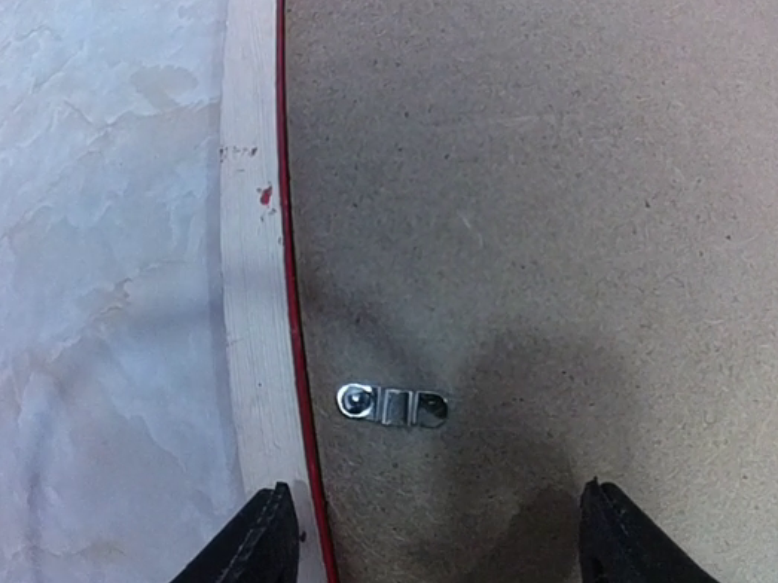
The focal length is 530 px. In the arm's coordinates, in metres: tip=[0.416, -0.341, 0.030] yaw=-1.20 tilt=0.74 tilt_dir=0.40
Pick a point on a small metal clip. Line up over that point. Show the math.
Small metal clip: pixel (390, 408)
Going straight down, the gripper lands at: (437, 503)
Gap right in the picture ≈ -0.010 m
Gap up in the picture ≈ 0.022 m
Picture right, in the arm's axes = (cos(yaw), sin(yaw)) = (cos(-1.20), sin(-1.20)) = (0.362, -0.932)
Picture up, in the arm's axes = (-sin(yaw), cos(yaw)) = (0.932, 0.362)
Move = gap right × picture right + gap up × picture up = -0.010 × (0.362, -0.932) + 0.022 × (0.932, 0.362) = (0.017, 0.017) m
Goal = tip + move = (0.416, -0.341) + (0.017, 0.017) = (0.433, -0.324) m
Distance to move = √(0.017² + 0.017²) = 0.024 m
Lined up before the move (within 0.02 m)? 0.024 ≥ 0.02, so no
